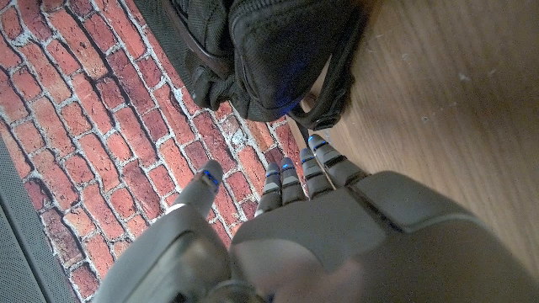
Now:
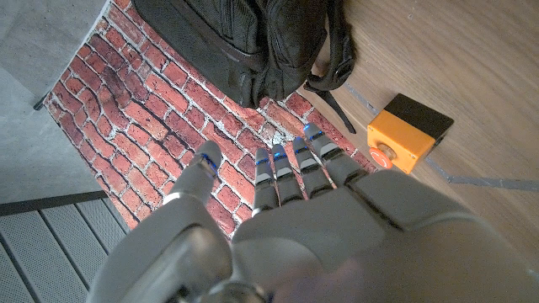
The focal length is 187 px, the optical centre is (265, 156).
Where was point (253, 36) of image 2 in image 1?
[215, 35]
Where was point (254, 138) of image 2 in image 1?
[213, 126]
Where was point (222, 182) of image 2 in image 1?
[160, 160]
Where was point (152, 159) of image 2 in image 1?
[76, 97]
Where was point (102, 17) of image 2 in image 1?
out of view
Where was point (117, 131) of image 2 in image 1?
[30, 40]
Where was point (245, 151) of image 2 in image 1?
[198, 136]
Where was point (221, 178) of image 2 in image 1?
[160, 155]
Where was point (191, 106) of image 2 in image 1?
[148, 55]
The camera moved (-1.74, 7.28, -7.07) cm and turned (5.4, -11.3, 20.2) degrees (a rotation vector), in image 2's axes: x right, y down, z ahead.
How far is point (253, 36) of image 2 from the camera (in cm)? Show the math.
In image 1: (215, 35)
Lens distortion: small, but non-square pixels can throw off triangulation
Depth by eye ≈ 21.7 cm
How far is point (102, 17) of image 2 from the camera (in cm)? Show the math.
In image 1: out of view, so can't triangulate
Depth by eye ≈ 84.5 cm
